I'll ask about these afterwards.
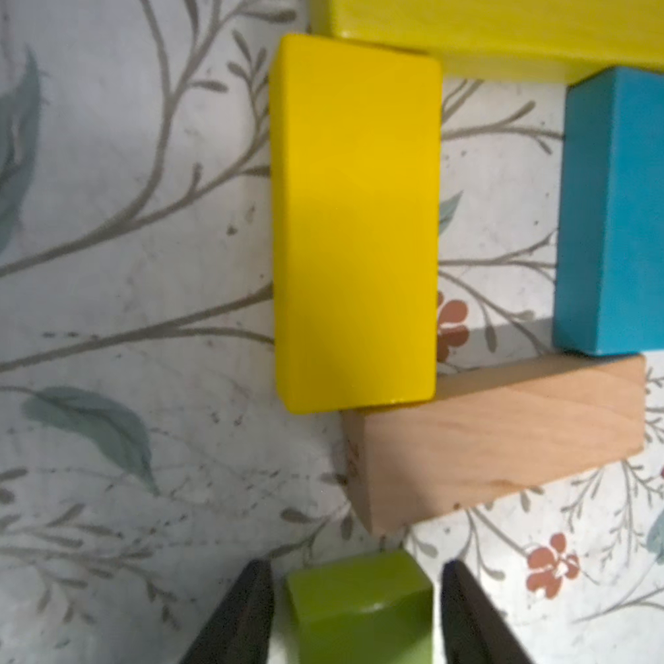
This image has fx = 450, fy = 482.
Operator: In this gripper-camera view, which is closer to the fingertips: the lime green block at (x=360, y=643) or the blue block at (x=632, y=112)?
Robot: The lime green block.
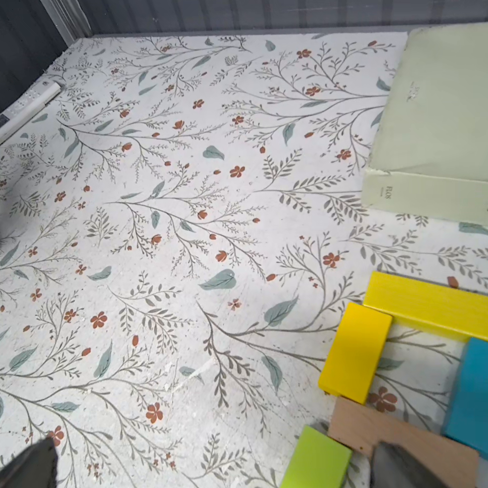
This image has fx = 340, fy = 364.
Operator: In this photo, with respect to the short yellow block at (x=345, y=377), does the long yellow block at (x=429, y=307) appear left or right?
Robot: Right.
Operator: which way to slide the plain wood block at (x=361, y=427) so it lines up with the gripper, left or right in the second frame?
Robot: Left.
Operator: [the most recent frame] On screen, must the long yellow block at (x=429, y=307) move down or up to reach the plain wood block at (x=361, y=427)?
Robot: Down.
